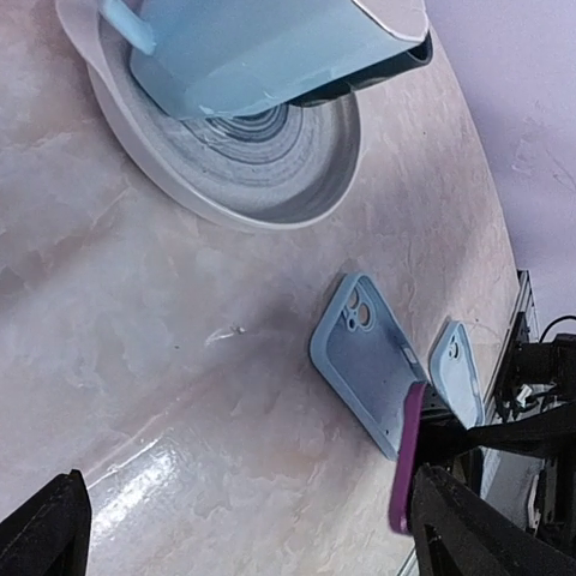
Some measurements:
1. In this photo, is the gripper on the right or the left side of the grey plate at <275, 168>?
left
2. If the gripper's fingertips can travel only 300 millimeters, is the light blue mug within reach? Write 1 for yes and 0 for no.
1
3. Relative to where the light blue mug is in the frame, is the grey plate at <275, 168> up or down?
down
